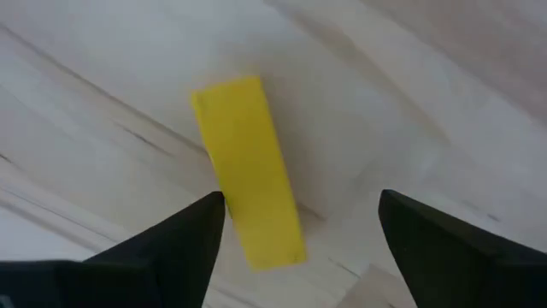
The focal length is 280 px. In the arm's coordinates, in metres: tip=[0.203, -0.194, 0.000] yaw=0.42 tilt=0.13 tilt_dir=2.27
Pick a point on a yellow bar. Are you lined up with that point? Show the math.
Yellow bar: pixel (247, 171)
Where the gripper would land: (302, 191)
Offset right in the image ≈ -0.022 m
Offset up in the image ≈ 0.014 m
Image right, in the arm's axes = (cos(yaw), sin(yaw)) = (cos(0.42), sin(0.42)) = (0.913, 0.408)
Image up, in the arm's axes = (-sin(yaw), cos(yaw)) = (-0.408, 0.913)
Move = offset right × image right + offset up × image up = -0.022 × (0.913, 0.408) + 0.014 × (-0.408, 0.913) = (-0.026, 0.004) m
Target = tip + move = (0.203, -0.194) + (-0.026, 0.004) = (0.177, -0.190) m
Length of the move = √((-0.026)² + 0.004²) = 0.026 m
Lined up (within 0.02 m)? 0.026 ≥ 0.02, so no
